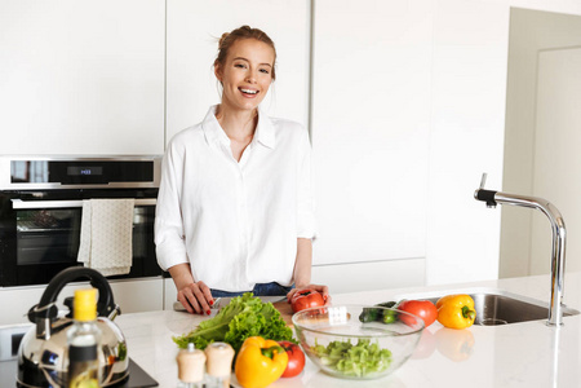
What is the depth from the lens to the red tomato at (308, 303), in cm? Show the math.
Edges: (290, 304), (324, 296)
Actual size parallel to the image plane ≈ 8.9 cm
Size in pixels = √((324 − 290)² + (304 − 296)²) = 35 px
Focal length ≈ 710 px
Depth = focal length × actual size ÷ size in pixels = 710 × 8.9 ÷ 35 = 180.5 cm
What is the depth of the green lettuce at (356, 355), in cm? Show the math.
Edges: (315, 357), (392, 353)
Actual size parallel to the image plane ≈ 15.4 cm
Size in pixels = √((392 − 315)² + (357 − 353)²) = 77 px
Depth = focal length × actual size ÷ size in pixels = 710 × 15.4 ÷ 77 = 142.0 cm
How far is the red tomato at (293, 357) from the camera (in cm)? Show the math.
Edges: (289, 341), (289, 378)
Actual size parallel to the image plane ≈ 7.5 cm
Size in pixels = 378 − 341 = 37 px
Depth = focal length × actual size ÷ size in pixels = 710 × 7.5 ÷ 37 = 143.9 cm
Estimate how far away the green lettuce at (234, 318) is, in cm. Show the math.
Edges: (173, 341), (289, 325)
Actual size parallel to the image plane ≈ 25.4 cm
Size in pixels = √((289 − 173)² + (341 − 325)²) = 117 px
Depth = focal length × actual size ÷ size in pixels = 710 × 25.4 ÷ 117 = 154.1 cm
